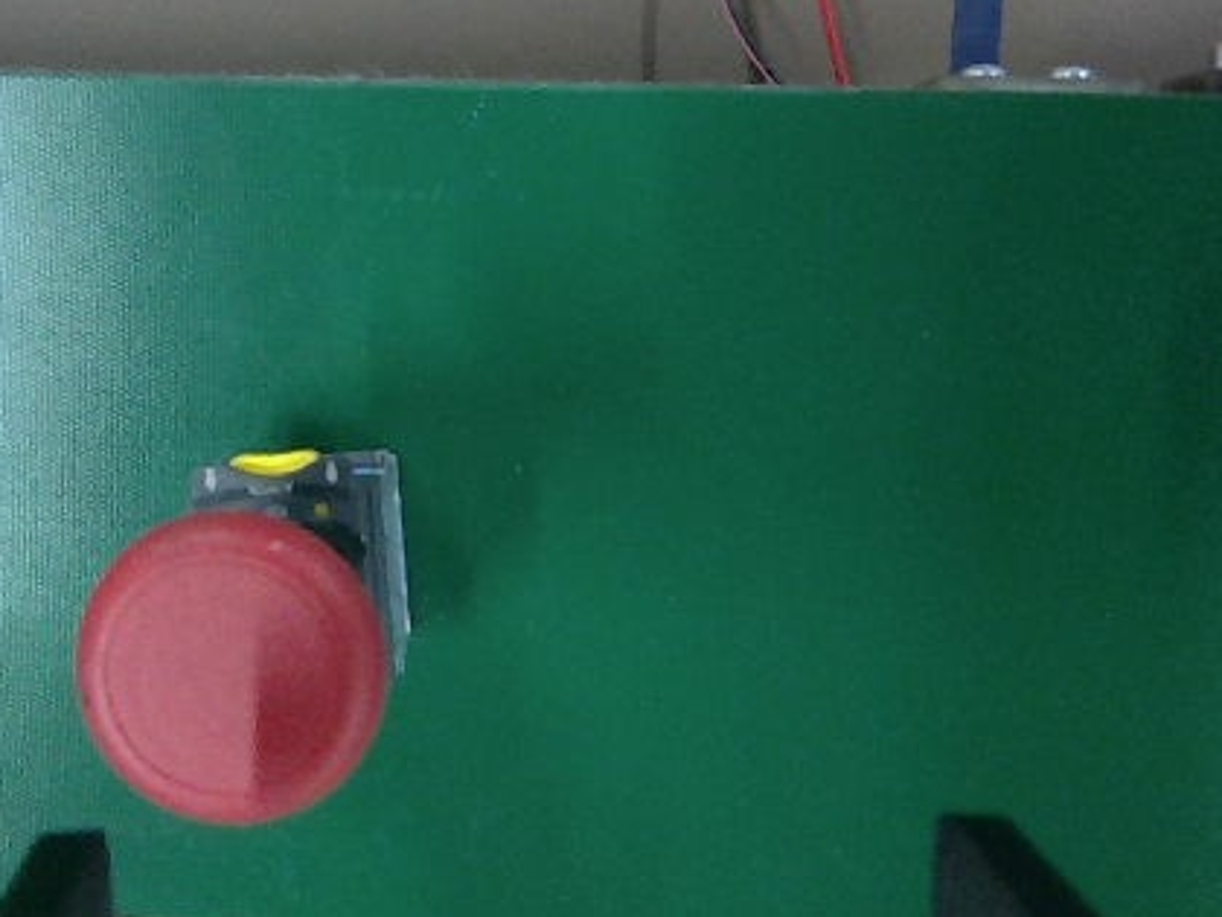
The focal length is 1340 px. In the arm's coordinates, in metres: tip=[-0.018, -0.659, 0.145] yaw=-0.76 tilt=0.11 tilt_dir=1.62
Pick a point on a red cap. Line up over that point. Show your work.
Red cap: at (228, 641)
Going straight down, the gripper lands at: (519, 702)
Offset right in the picture: about -0.035 m
Offset up in the picture: about 0.025 m
Picture right, in the arm's axes = (cos(yaw), sin(yaw)) = (cos(-0.76), sin(-0.76)) = (0.725, -0.689)
Picture up, in the arm's axes = (-sin(yaw), cos(yaw)) = (0.689, 0.725)
Move = offset right * picture right + offset up * picture up = -0.035 * (0.725, -0.689) + 0.025 * (0.689, 0.725) = (-0.008, 0.042) m
New position = tip + move = (-0.018, -0.659) + (-0.008, 0.042) = (-0.026, -0.617) m
Length of the move = sqrt((-0.008)^2 + 0.042^2) = 0.043 m
Lined up before moving (within 0.02 m)? 0.043 >= 0.02, so no
